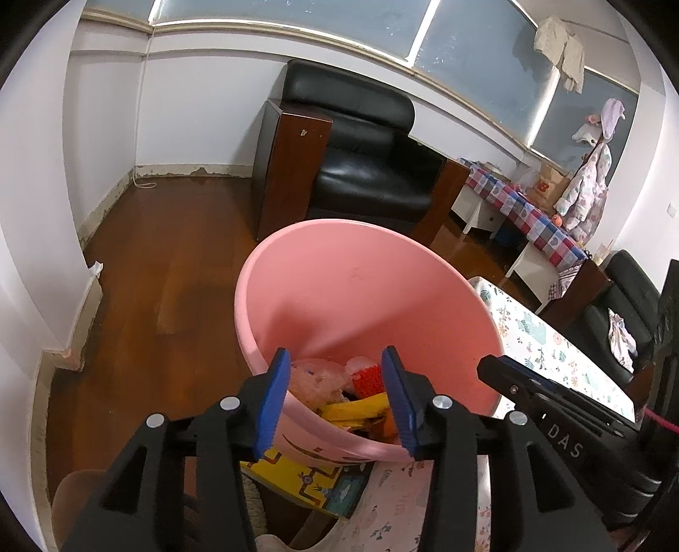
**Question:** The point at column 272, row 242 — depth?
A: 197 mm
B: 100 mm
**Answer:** A

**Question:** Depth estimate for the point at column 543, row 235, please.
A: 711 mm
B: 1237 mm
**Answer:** B

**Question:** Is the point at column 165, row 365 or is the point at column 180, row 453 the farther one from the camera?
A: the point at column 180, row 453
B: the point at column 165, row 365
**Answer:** B

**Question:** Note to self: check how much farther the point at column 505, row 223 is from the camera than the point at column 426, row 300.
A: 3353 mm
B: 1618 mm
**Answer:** B

